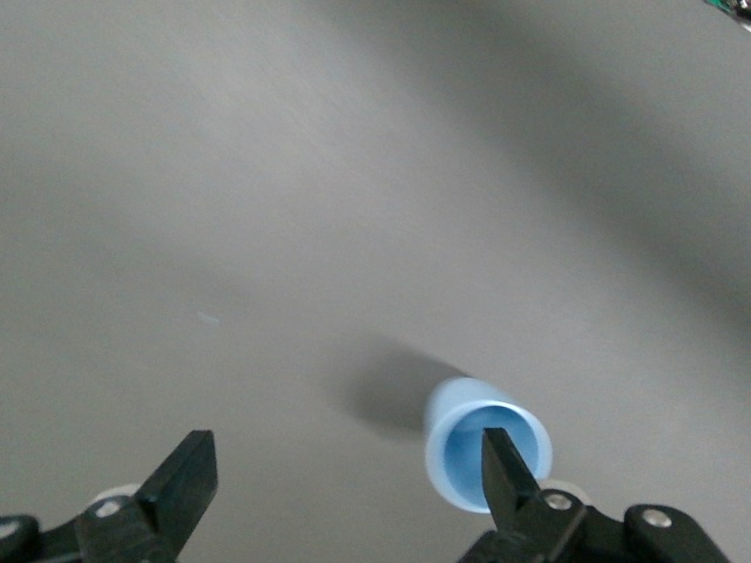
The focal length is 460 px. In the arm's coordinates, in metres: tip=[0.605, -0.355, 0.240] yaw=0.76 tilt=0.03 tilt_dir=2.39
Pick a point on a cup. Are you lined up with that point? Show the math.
Cup: pixel (465, 405)
Going straight down, the gripper lands at: (368, 340)
Error right in the picture ~ 0.074 m
Error up in the picture ~ -0.040 m
Picture right, in the arm's axes = (cos(yaw), sin(yaw)) = (cos(0.76), sin(0.76)) = (0.725, 0.689)
Picture up, in the arm's axes = (-sin(yaw), cos(yaw)) = (-0.689, 0.725)
Move = error right * picture right + error up * picture up = 0.074 * (0.725, 0.689) + (-0.040) * (-0.689, 0.725) = (0.081, 0.022) m
Goal = tip + move = (0.605, -0.355) + (0.081, 0.022) = (0.686, -0.333) m
Distance to move = sqrt(0.081**2 + 0.022**2) = 0.084 m
Lined up (within 0.02 m)? 0.084 >= 0.02, so no
